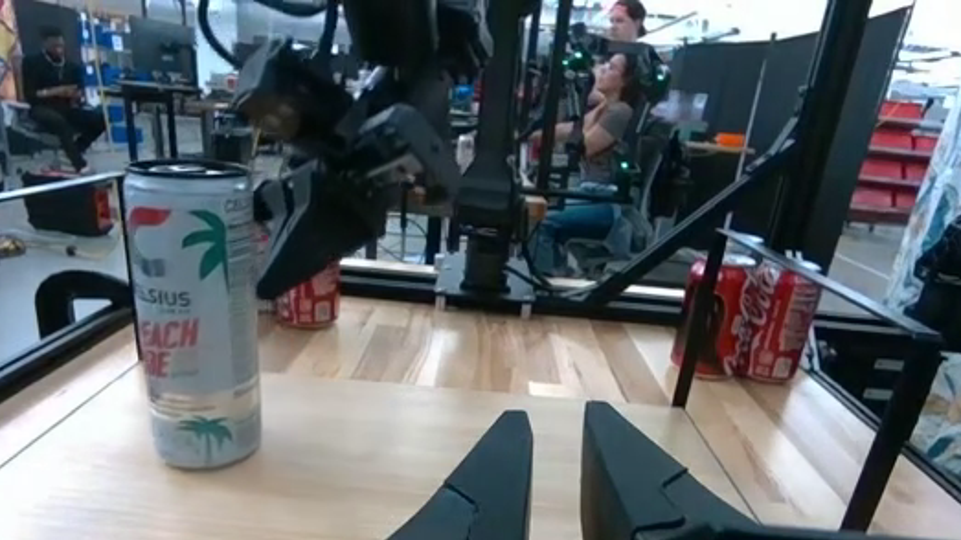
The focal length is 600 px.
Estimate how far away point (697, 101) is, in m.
3.98
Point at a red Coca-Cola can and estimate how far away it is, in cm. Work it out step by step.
Pixel: (791, 292)
Endpoints: (749, 316), (807, 335)
Apparent size = sqrt((807 - 749)^2 + (335 - 316)^2) = 61 px
Physical size ≈ 6.4 cm
Distance from the camera = focal length * physical size / apparent size = 600 * 6.4 / 61 = 63.0 cm
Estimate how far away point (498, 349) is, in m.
0.65
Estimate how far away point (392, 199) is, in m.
0.36
